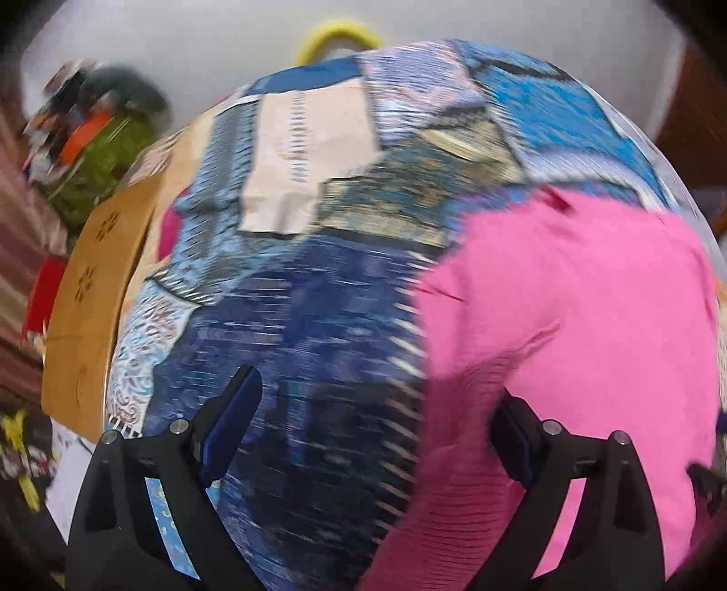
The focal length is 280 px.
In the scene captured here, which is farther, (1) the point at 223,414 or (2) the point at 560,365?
(2) the point at 560,365

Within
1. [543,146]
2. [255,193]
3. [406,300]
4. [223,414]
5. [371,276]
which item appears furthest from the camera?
[255,193]

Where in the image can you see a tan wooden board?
[91,309]

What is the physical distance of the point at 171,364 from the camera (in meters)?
0.178

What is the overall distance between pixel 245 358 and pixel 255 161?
27.1 centimetres

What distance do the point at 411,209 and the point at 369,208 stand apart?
0.032 metres

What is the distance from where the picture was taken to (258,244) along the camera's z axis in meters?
0.274

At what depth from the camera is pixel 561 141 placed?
0.190 meters

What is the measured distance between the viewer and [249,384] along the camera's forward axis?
9.6cm

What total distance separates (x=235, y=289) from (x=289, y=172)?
0.198 metres

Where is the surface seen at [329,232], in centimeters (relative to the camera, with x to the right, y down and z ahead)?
(-2.4, -4.2, 18.9)

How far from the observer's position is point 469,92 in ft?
0.899

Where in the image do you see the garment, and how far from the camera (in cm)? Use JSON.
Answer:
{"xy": [591, 327], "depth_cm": 10.5}

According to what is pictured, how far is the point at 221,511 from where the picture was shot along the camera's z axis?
12.3 centimetres

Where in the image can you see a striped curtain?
(18,236)

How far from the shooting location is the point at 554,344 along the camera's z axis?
107 mm

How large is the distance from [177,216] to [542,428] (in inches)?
14.92

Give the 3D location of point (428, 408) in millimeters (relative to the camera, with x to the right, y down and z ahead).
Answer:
(29, 52, 117)

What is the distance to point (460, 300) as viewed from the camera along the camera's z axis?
0.418 feet

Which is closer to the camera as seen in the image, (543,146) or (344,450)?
(344,450)

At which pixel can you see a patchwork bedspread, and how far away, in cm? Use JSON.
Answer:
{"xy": [318, 327], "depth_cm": 16.0}
